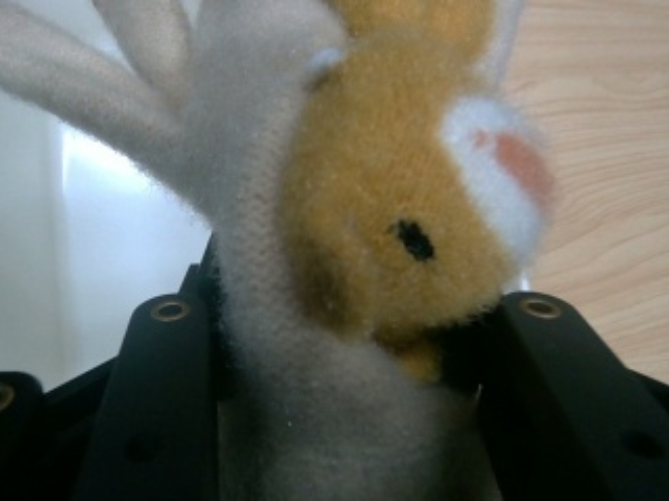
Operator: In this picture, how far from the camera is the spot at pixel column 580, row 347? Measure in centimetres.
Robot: 6.9 centimetres.
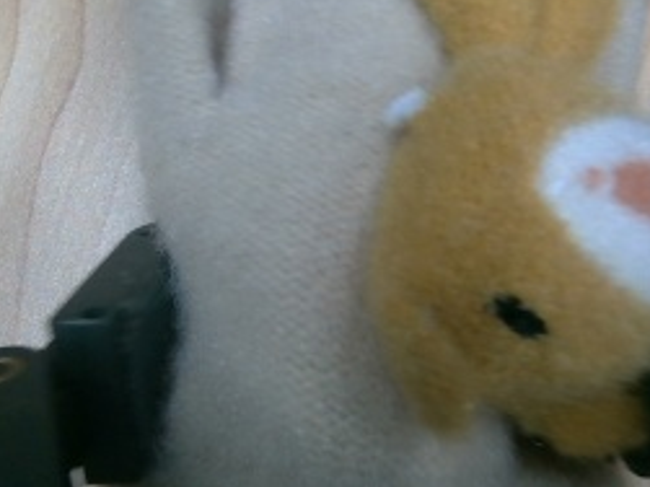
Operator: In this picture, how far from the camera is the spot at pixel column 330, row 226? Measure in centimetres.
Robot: 6.7 centimetres.
